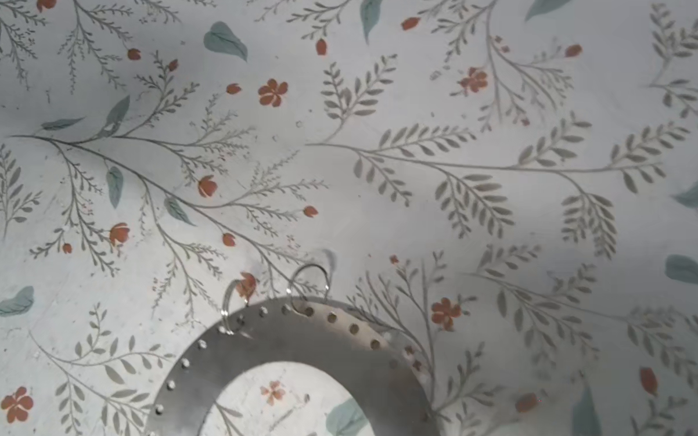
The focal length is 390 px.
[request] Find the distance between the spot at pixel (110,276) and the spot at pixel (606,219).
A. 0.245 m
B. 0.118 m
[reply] A.
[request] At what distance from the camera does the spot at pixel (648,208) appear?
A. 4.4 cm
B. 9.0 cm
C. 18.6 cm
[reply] C.
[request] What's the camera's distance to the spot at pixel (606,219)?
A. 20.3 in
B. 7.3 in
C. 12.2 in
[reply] B.
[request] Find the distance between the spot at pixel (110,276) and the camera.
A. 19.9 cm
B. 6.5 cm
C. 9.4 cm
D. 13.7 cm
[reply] A.
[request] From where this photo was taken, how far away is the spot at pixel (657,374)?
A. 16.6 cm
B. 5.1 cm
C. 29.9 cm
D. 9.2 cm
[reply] A.
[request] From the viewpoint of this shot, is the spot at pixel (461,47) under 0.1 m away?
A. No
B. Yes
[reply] A.
